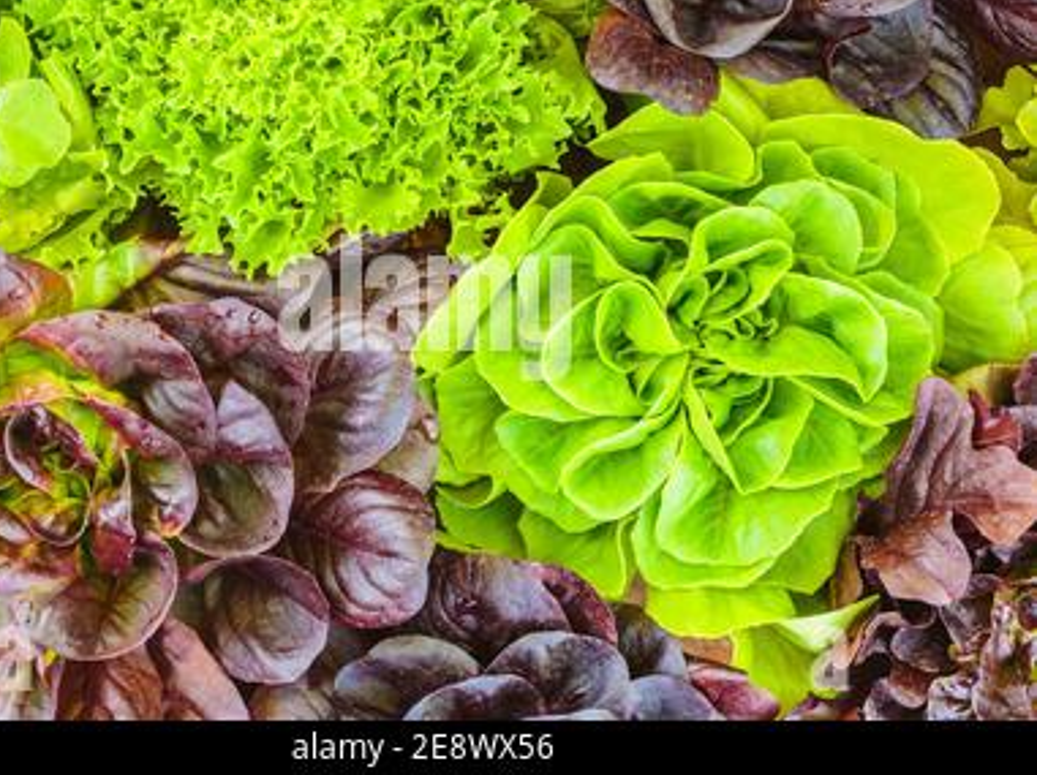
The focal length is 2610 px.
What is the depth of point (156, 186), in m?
0.975
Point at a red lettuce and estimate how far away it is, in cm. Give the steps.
Position in the image: (513, 656)
Edge pixels: (262, 689), (774, 705)
Size in the image = sqrt((774 - 262)**2 + (705 - 689)**2) = 512 px
Actual size ~ 19.0 cm
Distance = focal length * actual size / size in the image = 2610 * 19.0 / 512 = 96.9 cm
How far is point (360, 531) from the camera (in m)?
0.959
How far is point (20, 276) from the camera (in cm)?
93.5
